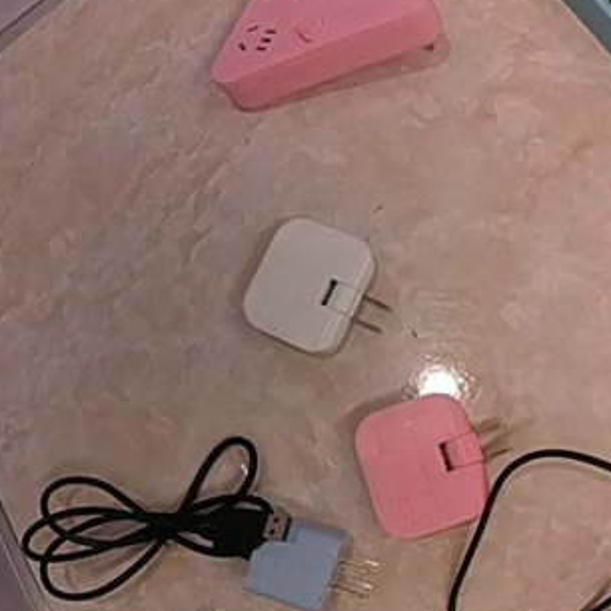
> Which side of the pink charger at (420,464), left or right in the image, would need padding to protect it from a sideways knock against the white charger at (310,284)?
left
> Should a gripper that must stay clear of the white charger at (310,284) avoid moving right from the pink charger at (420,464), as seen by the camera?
no
